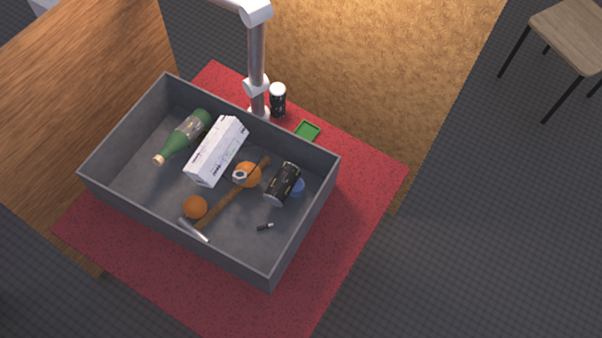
what depth is the nut at (240, 176) at
I need it in feet.

From the viewpoint of this photo, the nut at (240, 176) is 4.6 ft away.

Estimate depth: the can at (277, 100). I need it in feet.

Along the camera's viewing axis, the can at (277, 100) is 5.0 ft out.

If I'm looking through this camera, how far away is the bottle at (183, 135)? I need it in feet.

The bottle at (183, 135) sits 4.7 ft from the camera.

